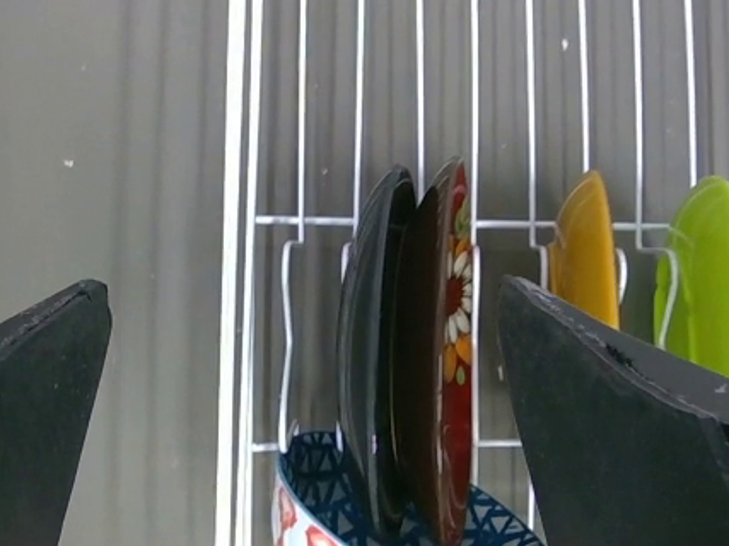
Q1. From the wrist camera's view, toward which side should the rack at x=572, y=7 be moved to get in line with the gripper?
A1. Left.

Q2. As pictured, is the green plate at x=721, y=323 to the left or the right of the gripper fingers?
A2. Right.

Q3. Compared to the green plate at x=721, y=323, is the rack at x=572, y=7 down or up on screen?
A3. Up.

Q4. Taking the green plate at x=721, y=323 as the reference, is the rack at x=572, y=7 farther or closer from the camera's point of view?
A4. Farther.

